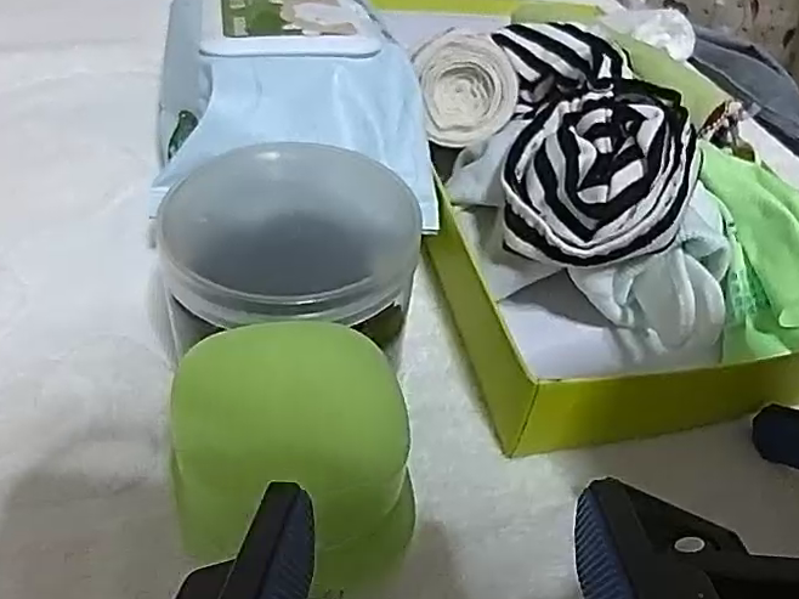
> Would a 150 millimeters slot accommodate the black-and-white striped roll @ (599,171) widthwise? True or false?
True
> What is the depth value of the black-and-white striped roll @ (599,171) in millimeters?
Approximately 223 millimeters
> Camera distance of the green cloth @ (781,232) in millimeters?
Approximately 253 millimeters
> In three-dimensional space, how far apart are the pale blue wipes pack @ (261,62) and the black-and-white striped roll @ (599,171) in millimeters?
Approximately 115 millimeters
